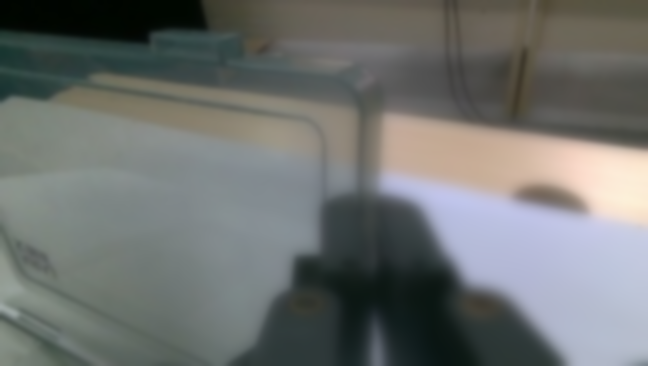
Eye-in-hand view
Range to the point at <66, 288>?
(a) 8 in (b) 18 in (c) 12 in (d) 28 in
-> a
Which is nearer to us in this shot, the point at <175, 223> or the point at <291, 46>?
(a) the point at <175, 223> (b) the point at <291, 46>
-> a
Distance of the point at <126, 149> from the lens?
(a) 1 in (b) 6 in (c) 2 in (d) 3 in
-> b
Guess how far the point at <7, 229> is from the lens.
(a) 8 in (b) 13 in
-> a
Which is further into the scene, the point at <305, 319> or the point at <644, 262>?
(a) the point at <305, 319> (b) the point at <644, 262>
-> b
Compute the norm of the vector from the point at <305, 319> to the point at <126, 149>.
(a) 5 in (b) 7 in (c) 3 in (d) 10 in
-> a
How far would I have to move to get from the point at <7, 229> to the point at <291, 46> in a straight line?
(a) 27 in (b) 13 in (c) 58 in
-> c
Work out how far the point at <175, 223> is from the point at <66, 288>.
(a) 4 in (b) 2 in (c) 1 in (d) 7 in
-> a
